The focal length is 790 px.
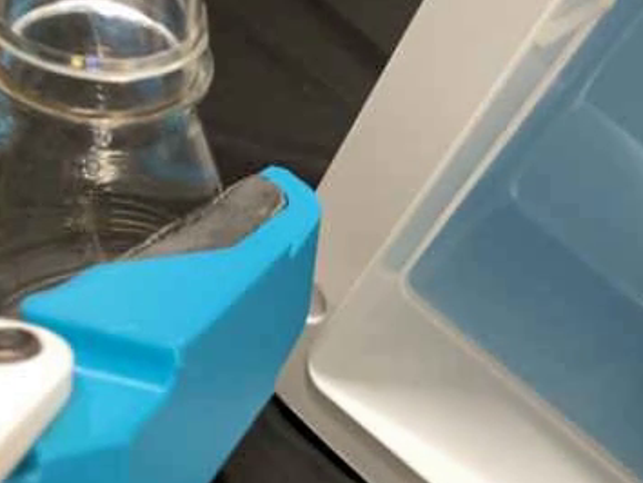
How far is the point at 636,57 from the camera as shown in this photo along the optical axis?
39.9 centimetres

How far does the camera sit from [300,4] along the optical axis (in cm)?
54.6

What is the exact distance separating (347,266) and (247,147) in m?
0.185

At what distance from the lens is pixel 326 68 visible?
0.499 metres

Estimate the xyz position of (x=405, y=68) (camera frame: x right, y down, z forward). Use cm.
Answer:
(2.2, -4.5, 20.5)

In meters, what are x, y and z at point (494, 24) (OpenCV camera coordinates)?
(0.042, -0.052, 0.190)

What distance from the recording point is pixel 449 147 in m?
0.207

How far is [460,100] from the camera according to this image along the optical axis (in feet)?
0.659

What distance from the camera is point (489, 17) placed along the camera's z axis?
19.0 cm

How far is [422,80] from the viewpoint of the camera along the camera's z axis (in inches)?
8.04

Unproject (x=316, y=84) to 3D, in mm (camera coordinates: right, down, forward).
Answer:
(-2, -94, 481)

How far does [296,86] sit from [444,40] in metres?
0.279

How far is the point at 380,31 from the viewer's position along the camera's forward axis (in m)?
0.570

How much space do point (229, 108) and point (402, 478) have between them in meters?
0.224

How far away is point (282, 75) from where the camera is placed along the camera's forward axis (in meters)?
0.472
